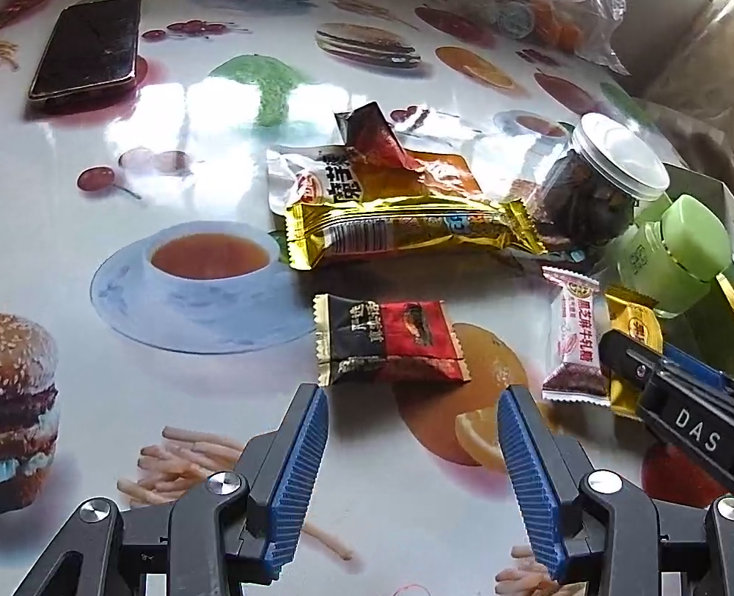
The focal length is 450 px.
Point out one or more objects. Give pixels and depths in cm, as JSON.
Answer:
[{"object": "phone", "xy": [86, 43], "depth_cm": 24.4}, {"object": "long gold bar", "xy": [405, 226], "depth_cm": 19.9}, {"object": "red-black snack pack", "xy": [387, 340], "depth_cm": 16.9}, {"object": "orange-white packet", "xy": [332, 171], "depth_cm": 22.8}]

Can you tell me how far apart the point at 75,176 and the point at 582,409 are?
27.9 centimetres

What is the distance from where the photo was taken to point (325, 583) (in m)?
0.130

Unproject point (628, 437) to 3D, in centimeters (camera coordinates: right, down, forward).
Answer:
(12.8, 7.1, 19.0)

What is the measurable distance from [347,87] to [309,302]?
0.596ft

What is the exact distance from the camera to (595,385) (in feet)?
0.604

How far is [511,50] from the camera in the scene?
436 mm

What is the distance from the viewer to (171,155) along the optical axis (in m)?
0.217

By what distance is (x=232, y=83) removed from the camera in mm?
264

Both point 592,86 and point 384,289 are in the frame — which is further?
point 592,86

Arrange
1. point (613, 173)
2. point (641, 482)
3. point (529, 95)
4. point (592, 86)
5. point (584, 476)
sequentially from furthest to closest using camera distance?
point (592, 86) → point (529, 95) → point (613, 173) → point (641, 482) → point (584, 476)

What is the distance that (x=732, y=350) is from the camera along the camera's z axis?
215 millimetres

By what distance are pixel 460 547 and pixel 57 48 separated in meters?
0.390

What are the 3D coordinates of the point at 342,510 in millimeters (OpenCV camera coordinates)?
(-10, 75, 147)

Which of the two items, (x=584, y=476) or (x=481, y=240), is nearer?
(x=584, y=476)

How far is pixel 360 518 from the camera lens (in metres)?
0.146

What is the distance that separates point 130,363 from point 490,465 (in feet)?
0.478

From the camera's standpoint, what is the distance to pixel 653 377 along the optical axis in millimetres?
136
